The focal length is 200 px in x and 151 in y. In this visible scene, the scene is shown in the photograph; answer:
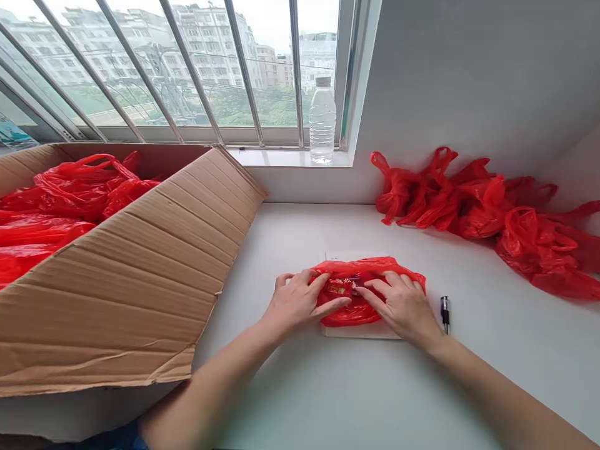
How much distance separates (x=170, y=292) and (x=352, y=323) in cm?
26.9

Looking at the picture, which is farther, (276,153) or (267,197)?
(276,153)

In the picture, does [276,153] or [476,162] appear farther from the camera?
[276,153]

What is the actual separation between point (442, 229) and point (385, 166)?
0.830 ft

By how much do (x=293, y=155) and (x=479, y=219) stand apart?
58.8cm

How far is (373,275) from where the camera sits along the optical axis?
35.9 centimetres

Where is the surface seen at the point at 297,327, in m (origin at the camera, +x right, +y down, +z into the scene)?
(-0.003, 0.188, 0.275)

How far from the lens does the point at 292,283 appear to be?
0.341 meters

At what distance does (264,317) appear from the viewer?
290mm

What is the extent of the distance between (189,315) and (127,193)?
14.32 inches

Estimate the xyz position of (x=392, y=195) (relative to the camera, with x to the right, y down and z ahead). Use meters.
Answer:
(0.248, -0.107, 0.510)

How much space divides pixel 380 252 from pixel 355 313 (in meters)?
0.288

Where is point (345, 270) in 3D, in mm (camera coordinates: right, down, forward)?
(86, 112, 358)

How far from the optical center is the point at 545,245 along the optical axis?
1.135 ft

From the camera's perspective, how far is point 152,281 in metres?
0.260

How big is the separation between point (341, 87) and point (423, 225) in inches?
21.86

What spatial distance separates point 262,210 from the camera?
0.577m

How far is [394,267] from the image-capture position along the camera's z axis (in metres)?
0.330

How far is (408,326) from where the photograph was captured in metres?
0.252

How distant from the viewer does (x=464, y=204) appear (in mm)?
488
